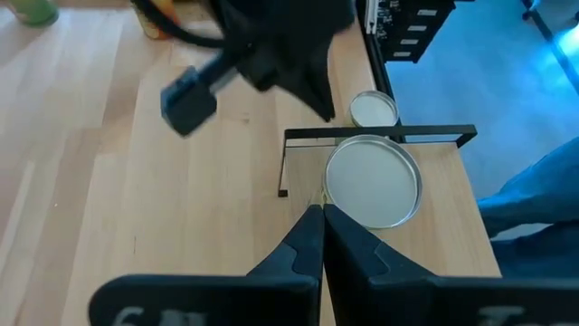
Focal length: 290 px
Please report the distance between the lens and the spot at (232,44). 18.2 centimetres
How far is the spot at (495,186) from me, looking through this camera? 151.3 centimetres
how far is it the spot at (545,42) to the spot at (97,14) 276.2 centimetres
